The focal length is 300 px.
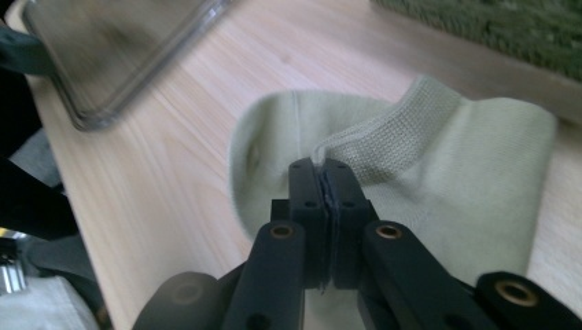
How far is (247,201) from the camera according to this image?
12.1cm

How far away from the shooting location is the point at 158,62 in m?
0.20

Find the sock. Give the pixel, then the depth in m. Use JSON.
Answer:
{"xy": [424, 158], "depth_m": 0.096}

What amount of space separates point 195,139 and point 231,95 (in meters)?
0.03

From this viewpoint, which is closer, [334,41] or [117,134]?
[334,41]

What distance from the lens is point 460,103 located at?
9.9 centimetres

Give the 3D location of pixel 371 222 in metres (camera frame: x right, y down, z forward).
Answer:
(0.021, 0.014, 0.075)

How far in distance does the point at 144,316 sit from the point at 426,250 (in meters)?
0.06

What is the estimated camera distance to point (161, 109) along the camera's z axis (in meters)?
0.18

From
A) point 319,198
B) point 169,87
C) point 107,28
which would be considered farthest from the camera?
point 107,28

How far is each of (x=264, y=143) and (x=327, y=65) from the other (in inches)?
2.07

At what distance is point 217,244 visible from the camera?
134 millimetres

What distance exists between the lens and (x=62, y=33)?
0.28 m

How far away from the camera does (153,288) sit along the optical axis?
0.452ft

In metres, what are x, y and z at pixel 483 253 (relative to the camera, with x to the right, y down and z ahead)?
(0.053, 0.024, 0.081)

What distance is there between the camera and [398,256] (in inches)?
2.42

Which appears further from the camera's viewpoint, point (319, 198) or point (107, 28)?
point (107, 28)
